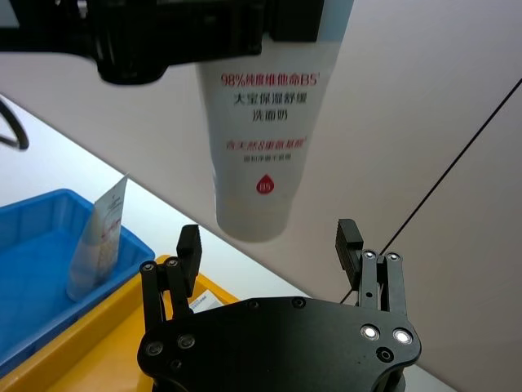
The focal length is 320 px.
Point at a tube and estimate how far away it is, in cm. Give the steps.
Position in the image: (263, 100)
Edge pixels: (202, 92), (314, 125)
Size in pixels = √((314 - 202)² + (125 - 92)²) = 117 px
Real size ≈ 4.9 cm
Depth = focal length · real size / size in pixels = 320 · 4.9 / 117 = 13.4 cm
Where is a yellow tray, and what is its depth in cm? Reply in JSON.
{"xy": [91, 358], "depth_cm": 35.6}
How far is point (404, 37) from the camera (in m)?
0.43
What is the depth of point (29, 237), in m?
0.43
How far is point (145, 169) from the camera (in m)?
0.64
